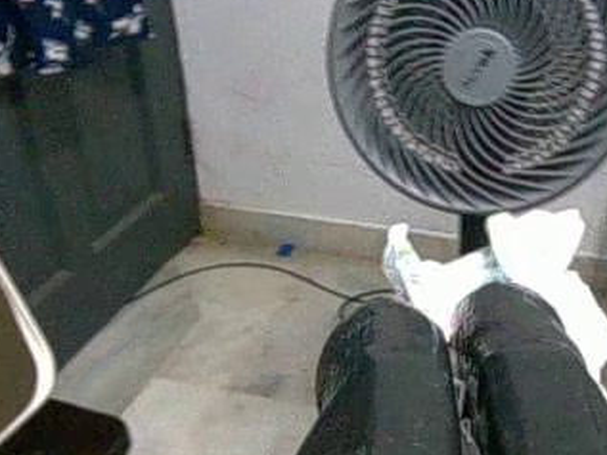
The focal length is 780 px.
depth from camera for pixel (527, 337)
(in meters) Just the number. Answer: 0.078
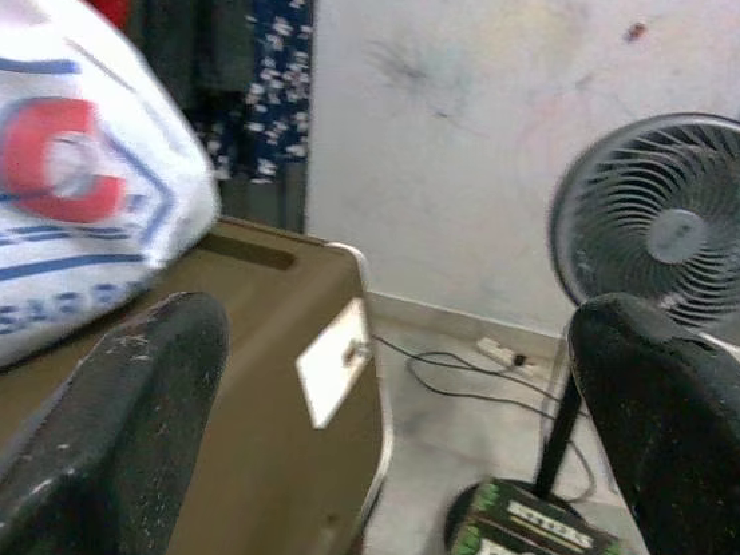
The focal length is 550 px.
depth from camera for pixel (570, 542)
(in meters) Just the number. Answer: 0.837
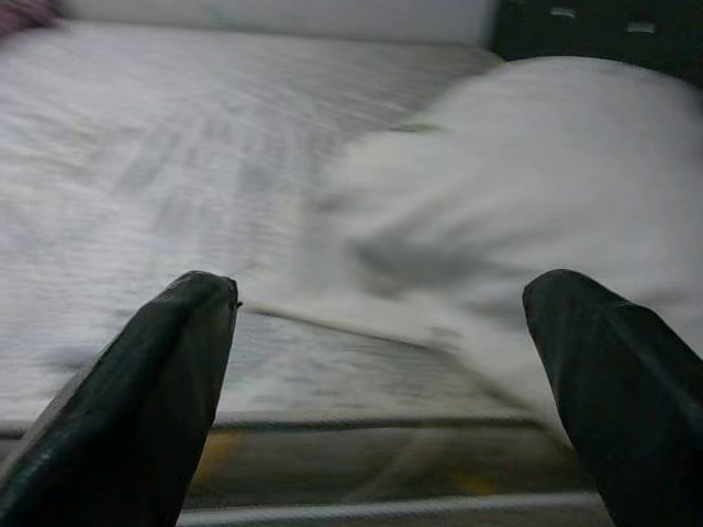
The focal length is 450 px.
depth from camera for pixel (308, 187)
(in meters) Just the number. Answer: 0.567
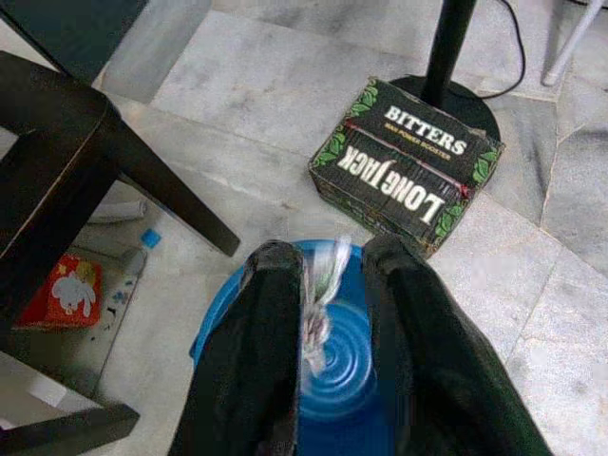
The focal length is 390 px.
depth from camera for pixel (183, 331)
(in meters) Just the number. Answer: 0.678
